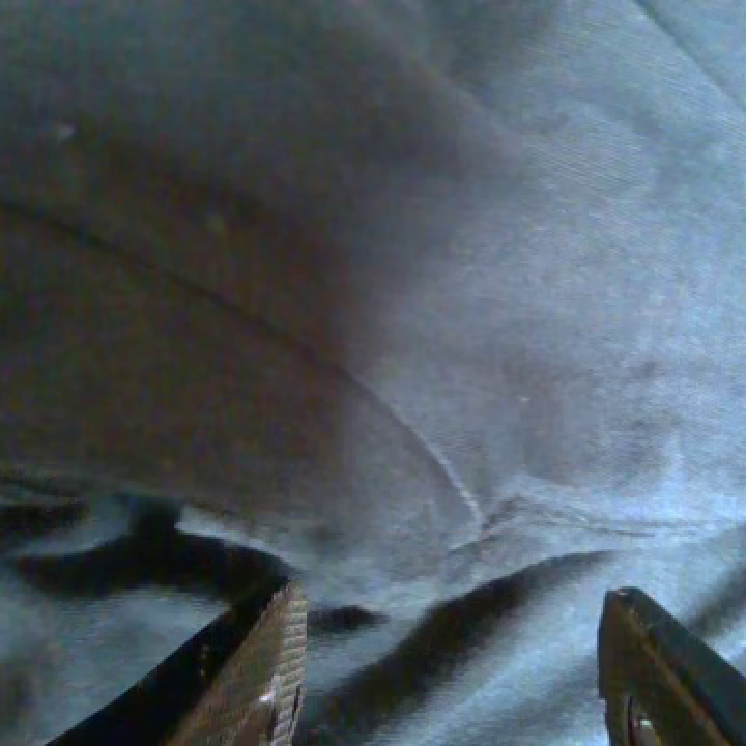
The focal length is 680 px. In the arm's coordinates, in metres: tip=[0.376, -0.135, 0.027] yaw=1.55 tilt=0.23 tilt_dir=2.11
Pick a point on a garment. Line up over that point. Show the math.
Garment: at (481, 309)
Spot straight below the gripper: (426, 523)
Error right in the picture ≈ 0.011 m
Error up in the picture ≈ 0.035 m
Picture right, in the arm's axes = (cos(yaw), sin(yaw)) = (cos(1.55), sin(1.55)) = (0.021, 1.000)
Picture up, in the arm's axes = (-sin(yaw), cos(yaw)) = (-1.000, 0.021)
Move = error right * picture right + error up * picture up = 0.011 * (0.021, 1.000) + 0.035 * (-1.000, 0.021) = (-0.035, 0.012) m
New position = tip + move = (0.376, -0.135) + (-0.035, 0.012) = (0.341, -0.123) m
Length of the move = sqrt((-0.035)^2 + 0.012^2) = 0.037 m
Lined up already (within 0.02 m)? 0.037 >= 0.02, so no
